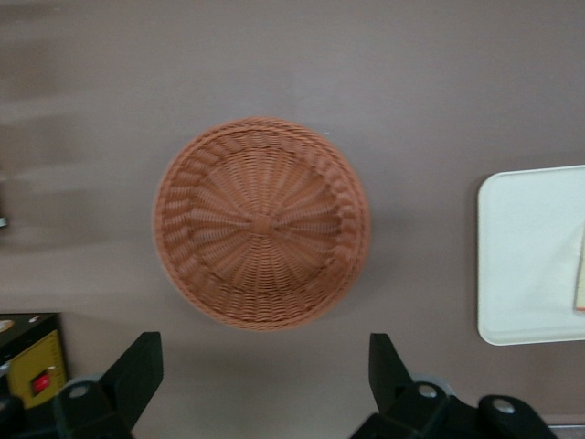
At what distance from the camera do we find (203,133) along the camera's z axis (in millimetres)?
456

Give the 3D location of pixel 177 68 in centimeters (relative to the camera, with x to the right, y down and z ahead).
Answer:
(-16.5, -22.0, 49.7)

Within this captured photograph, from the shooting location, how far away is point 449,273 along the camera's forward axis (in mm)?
534

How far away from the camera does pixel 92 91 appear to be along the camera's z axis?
20.00 inches

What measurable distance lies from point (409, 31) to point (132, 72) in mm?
388

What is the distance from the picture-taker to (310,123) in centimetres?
50.3

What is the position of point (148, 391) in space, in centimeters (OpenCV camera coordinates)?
(-5.6, 6.5, 13.6)

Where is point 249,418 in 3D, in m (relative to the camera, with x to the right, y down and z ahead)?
(-0.076, 0.328, 0.596)

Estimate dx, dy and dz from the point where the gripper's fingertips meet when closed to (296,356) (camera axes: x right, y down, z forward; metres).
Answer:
(0.015, 0.160, 0.407)

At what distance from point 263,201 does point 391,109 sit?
222 millimetres

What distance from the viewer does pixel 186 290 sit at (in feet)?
1.652

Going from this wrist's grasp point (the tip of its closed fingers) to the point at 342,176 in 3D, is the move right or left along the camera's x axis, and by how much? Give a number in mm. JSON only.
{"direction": "right", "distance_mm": 73}

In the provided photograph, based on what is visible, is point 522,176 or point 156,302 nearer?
point 522,176

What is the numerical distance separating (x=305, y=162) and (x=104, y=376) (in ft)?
1.357

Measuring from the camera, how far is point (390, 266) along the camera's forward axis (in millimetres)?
536

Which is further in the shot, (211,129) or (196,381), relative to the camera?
(196,381)

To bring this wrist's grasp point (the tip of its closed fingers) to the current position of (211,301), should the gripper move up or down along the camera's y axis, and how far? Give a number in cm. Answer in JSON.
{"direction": "down", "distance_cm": 6.0}

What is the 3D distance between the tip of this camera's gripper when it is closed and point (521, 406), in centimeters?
10.0

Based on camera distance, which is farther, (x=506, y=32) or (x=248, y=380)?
(x=248, y=380)

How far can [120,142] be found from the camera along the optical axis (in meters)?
0.520

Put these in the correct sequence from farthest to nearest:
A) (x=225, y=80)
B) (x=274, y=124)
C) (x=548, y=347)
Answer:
(x=548, y=347) > (x=225, y=80) > (x=274, y=124)

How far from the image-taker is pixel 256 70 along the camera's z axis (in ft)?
1.618

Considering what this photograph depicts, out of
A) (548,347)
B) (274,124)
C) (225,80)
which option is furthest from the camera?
(548,347)

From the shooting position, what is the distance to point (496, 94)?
19.10 inches

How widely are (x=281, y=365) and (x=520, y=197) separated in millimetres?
444

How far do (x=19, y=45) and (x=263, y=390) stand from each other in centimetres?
63.2

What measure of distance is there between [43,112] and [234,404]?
21.41 inches
